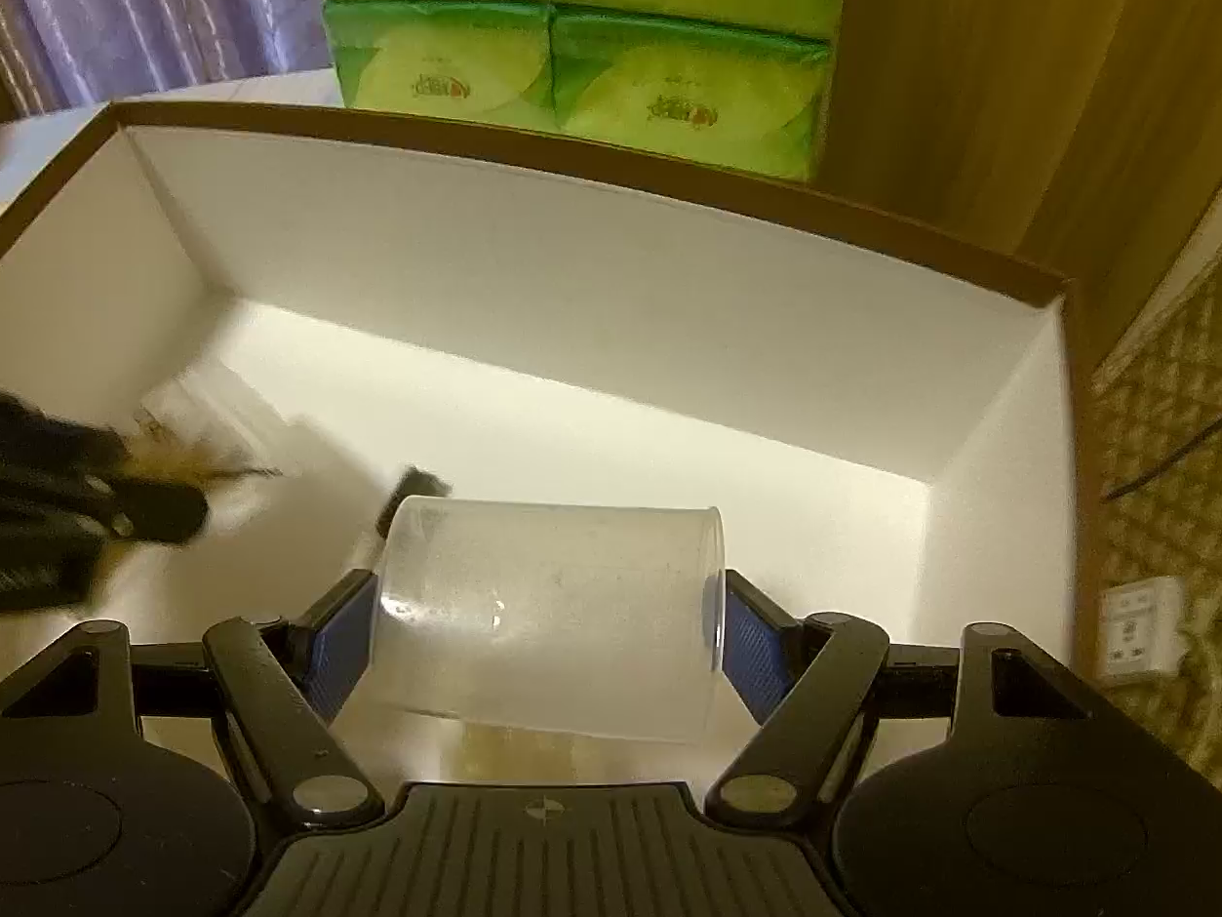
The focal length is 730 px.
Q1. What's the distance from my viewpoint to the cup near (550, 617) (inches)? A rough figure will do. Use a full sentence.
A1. The estimated depth of the cup near (550, 617) from the camera is 5 inches.

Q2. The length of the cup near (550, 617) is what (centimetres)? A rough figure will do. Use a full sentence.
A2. Lengthwise, the cup near (550, 617) comes in at around 6 centimetres.

